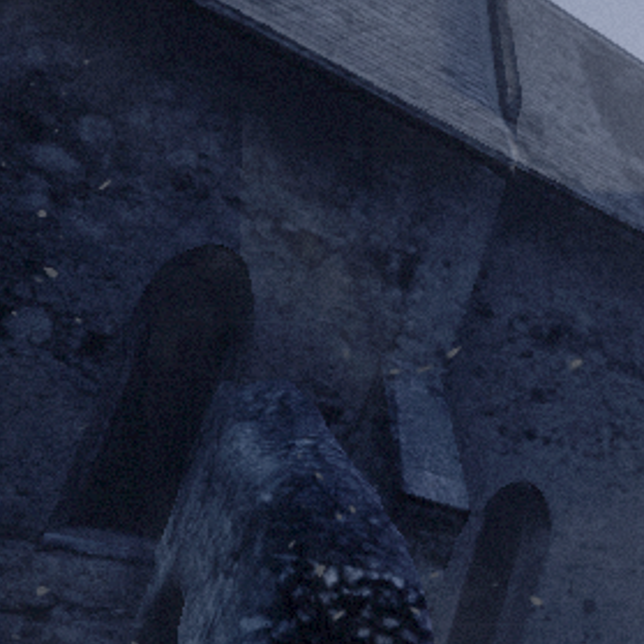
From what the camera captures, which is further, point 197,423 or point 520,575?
point 520,575

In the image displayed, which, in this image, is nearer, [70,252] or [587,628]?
[70,252]

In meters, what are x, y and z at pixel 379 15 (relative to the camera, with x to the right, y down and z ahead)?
(0.64, -3.16, 7.54)

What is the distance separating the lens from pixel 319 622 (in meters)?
3.22

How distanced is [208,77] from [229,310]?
203cm

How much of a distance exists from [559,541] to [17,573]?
213 inches

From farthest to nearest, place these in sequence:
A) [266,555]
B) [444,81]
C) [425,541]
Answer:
[444,81], [425,541], [266,555]

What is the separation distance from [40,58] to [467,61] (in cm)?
425

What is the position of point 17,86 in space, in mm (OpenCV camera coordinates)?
(-2278, -1818, 6057)

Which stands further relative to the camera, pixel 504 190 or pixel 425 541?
pixel 504 190

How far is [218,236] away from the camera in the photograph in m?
6.53

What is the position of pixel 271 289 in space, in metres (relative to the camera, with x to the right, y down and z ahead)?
(-0.40, -0.29, 6.68)

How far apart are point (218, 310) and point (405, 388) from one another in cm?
184

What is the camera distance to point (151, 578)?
6.42m

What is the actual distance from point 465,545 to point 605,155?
5112 millimetres

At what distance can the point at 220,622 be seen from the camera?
138 inches

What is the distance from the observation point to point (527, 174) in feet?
24.3

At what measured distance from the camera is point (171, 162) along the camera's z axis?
6.40 metres

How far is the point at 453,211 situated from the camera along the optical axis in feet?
23.7

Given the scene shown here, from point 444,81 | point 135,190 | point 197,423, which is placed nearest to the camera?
point 135,190

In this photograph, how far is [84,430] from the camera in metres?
6.25

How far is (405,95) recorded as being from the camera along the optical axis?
6.68 metres

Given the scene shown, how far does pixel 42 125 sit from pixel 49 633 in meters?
3.97
